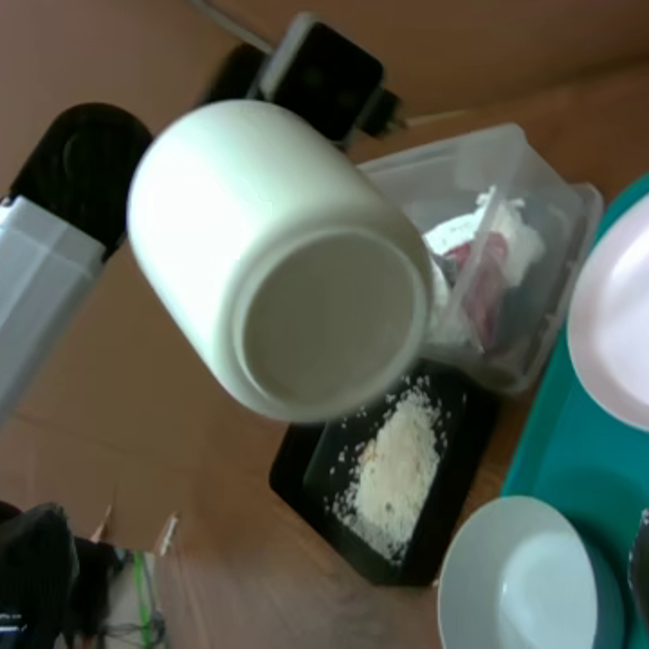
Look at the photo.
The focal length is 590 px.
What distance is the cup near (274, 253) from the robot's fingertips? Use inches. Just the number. 2.2
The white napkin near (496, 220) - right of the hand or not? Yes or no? yes
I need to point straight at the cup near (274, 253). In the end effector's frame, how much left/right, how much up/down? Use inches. 0.6 left; 1.4 up
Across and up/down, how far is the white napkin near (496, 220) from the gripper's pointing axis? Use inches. 4.1 right; 1.5 down
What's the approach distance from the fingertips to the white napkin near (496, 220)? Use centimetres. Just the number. 34.6
